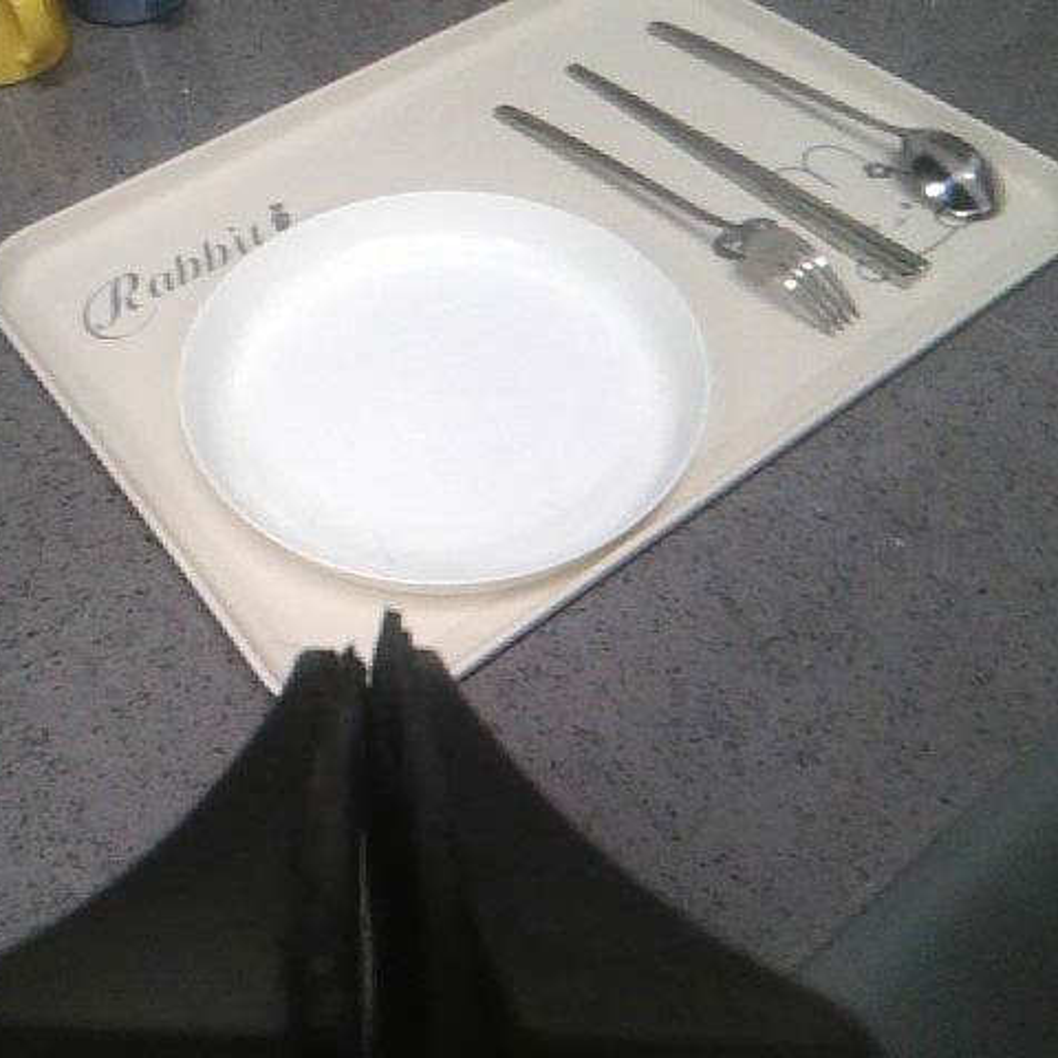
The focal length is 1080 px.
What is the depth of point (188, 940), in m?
0.064
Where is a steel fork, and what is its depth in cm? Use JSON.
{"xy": [776, 258], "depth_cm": 42.4}
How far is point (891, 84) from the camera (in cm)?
47.8
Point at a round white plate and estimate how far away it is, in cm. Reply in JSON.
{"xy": [448, 386], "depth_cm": 39.5}
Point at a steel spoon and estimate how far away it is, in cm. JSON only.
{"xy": [948, 170], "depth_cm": 43.9}
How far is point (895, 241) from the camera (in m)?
0.424
